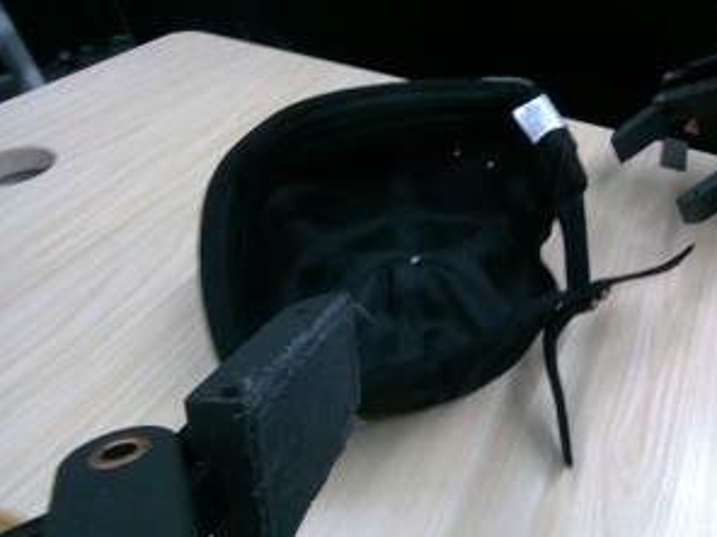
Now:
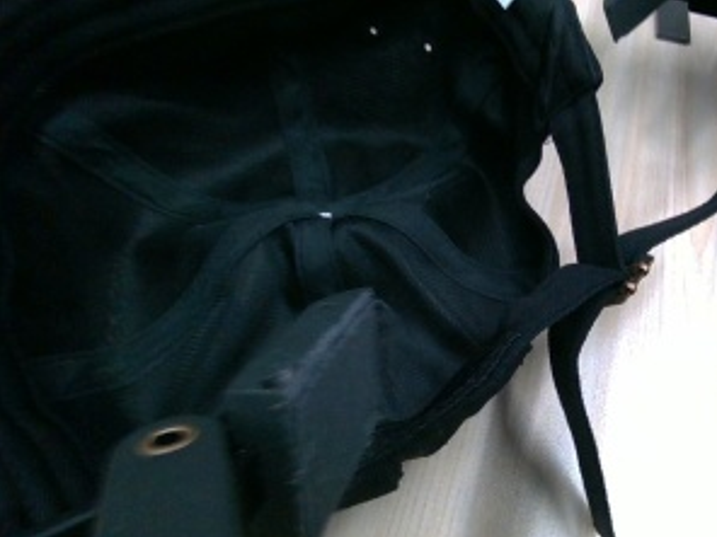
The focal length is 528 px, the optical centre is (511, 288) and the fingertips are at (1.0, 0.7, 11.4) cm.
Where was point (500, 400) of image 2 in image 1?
[512, 383]
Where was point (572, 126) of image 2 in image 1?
[568, 212]
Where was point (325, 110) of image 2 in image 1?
[420, 200]
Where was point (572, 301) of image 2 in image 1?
[554, 302]
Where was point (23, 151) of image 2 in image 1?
[258, 208]
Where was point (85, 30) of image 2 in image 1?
[304, 147]
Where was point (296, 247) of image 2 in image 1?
[395, 276]
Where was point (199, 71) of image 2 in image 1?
[352, 171]
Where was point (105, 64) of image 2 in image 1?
[306, 165]
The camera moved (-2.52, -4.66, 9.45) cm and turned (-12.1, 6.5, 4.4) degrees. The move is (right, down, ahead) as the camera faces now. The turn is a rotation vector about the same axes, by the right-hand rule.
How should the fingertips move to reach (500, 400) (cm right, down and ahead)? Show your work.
In image 1: (512, 383)
Lens distortion: small
Corrected for the turn = (512, 383) rotated by (12.1, -6.5, -4.4) degrees = (455, 273)
Parallax in y = 273 - 400 = -127 px
Pixels from centre = 273 - 288 = -15 px
Depth = (focal length * move down - pixels from centre * move ahead) / parallax = (528 * (-4.66) - (-15) * 9.45) / (-127) = (-2460.48 - (-141.75)) / (-127) = -2318.73 / (-127) = 18.3 cm
Right of the camera = (x - centre x) * depth / focal length = (500 - 511) * 18.3 / 528 = -0.4 cm
Down from the camera = (y - centre y) * depth / focal length = (400 - 288) * 18.3 / 528 = 3.9 cm
Offset = (right, down, depth) - fingertips = (-0.4, 3.9, 18.3) - (1.0, 0.7, 11.4) = (-1.4, 3.2, 6.9) cm
Between the fingers? no
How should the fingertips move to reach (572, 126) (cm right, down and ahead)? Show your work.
In image 1: (568, 212)
Lens distortion: small
Corrected for the turn = (568, 212) rotated by (12.1, -6.5, -4.4) degrees = (498, 91)
Parallax in x = 498 - 572 = -74 px
Pixels from centre = 498 - 511 = -13 px
Depth = (focal length * move right - pixels from centre * move ahead) / parallax = (528 * (-2.52) - (-13) * 9.45) / (-74) = (-1330.56 - (-122.85)) / (-74) = -1207.71 / (-74) = 16.3 cm
Right of the camera = (x - centre x) * depth / focal length = (572 - 511) * 16.3 / 528 = 1.9 cm
Down from the camera = (y - centre y) * depth / focal length = (126 - 288) * 16.3 / 528 = -5.0 cm
Offset = (right, down, depth) - fingertips = (1.9, -5.0, 16.3) - (1.0, 0.7, 11.4) = (0.9, -5.7, 4.9) cm
Between the fingers? no
